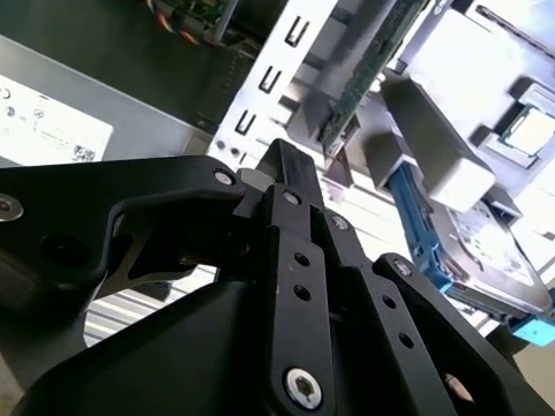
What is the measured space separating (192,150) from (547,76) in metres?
0.293

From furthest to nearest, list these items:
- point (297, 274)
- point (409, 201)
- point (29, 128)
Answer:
point (409, 201), point (29, 128), point (297, 274)

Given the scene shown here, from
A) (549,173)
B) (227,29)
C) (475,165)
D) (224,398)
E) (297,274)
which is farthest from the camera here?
(549,173)

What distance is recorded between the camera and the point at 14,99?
204 mm

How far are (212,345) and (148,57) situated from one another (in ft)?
0.699

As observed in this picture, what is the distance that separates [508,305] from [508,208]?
0.120 metres

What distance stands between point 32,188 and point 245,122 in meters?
0.125

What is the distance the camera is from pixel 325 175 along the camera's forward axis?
27.4 centimetres

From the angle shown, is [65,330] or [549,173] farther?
[549,173]

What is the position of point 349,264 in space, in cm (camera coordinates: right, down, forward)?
(1.7, 1.3, 10.8)

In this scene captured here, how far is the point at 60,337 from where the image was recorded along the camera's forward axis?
0.068m

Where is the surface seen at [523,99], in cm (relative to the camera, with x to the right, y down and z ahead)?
(19.1, -8.4, 35.2)

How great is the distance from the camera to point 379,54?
0.285 metres

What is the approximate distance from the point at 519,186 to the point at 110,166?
401mm

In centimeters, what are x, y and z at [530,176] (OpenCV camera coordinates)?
(22.2, -2.8, 40.1)

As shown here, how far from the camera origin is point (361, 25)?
0.333m

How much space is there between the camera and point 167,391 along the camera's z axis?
0.062 metres

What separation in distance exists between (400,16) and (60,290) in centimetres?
27.1

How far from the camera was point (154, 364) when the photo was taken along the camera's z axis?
0.064 m

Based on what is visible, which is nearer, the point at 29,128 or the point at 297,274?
the point at 297,274

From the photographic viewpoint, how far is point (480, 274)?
0.288m

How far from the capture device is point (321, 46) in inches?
13.52

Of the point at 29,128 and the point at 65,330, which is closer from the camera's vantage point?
the point at 65,330
